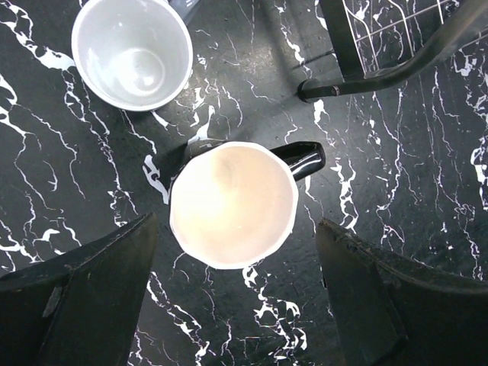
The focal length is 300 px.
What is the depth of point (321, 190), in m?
0.329
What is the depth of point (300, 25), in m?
0.283
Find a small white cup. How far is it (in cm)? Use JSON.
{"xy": [131, 45], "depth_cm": 24.1}
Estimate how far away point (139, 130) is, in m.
0.269
